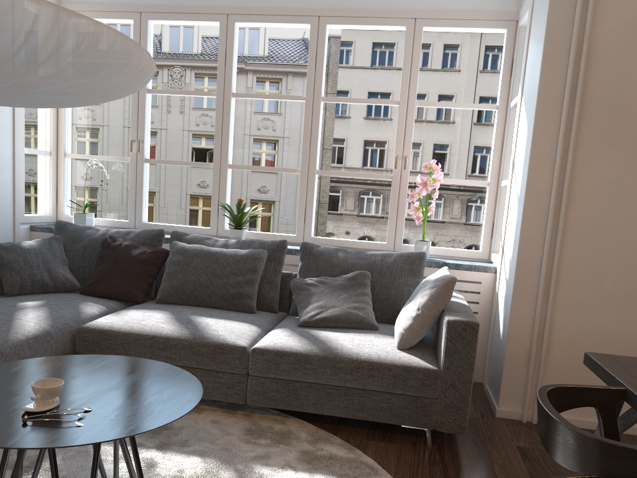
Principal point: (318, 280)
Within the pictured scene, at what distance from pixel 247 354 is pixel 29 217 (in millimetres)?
2469

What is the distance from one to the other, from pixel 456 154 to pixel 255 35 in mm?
24467

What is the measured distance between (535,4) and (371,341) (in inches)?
86.9

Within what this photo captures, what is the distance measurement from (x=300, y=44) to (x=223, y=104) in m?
57.8

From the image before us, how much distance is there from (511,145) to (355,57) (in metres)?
48.4

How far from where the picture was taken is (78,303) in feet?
10.9

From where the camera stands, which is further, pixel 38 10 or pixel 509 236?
pixel 509 236

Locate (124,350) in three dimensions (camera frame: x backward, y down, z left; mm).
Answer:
(-2875, 367, 1013)

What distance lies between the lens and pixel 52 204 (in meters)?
4.45

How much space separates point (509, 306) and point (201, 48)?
6298 cm

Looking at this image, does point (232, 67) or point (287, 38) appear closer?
point (232, 67)

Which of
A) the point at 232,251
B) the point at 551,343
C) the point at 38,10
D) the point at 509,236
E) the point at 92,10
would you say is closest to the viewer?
the point at 38,10

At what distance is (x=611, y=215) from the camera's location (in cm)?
294

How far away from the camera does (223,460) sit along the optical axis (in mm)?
2384

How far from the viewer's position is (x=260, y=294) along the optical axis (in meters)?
3.54

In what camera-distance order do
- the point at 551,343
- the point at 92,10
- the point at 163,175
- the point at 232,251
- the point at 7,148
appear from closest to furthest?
1. the point at 551,343
2. the point at 232,251
3. the point at 7,148
4. the point at 92,10
5. the point at 163,175

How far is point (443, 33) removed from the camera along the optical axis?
5384 centimetres

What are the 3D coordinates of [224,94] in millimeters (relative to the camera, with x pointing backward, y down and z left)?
(-4171, -1410, 715)

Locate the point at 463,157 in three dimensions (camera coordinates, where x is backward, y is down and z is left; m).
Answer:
(-54.60, -12.23, -14.42)

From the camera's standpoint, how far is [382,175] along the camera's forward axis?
4.05 m

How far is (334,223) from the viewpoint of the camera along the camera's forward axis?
59.5 metres

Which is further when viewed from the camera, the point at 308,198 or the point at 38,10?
the point at 308,198

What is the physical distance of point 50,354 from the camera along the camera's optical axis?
2758 millimetres
